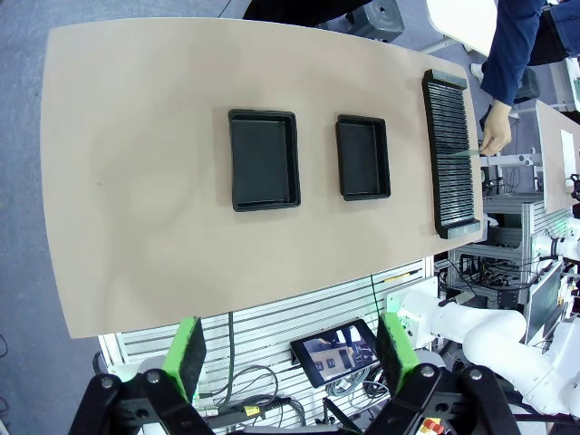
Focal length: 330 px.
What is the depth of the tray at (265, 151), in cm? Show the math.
Physical size ≈ 12.6 cm
Opposite edges: (233, 160), (296, 158)
Size in pixels = √((296 − 233)² + (160 − 158)²) = 63 px
Distance = focal length × physical size ÷ size in pixels = 330 × 12.6 ÷ 63 = 66.0 cm
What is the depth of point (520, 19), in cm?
47.3
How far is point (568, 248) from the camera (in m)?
1.329
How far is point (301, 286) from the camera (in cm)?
69.2
